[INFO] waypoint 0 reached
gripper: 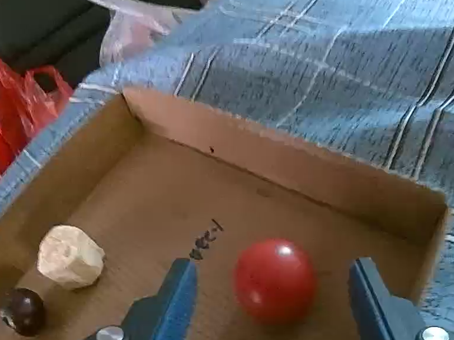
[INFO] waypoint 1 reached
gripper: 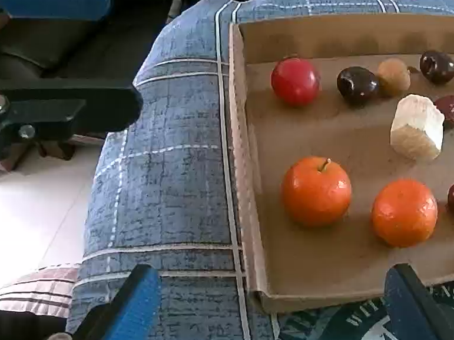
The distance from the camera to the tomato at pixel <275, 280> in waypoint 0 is 12.2 centimetres.
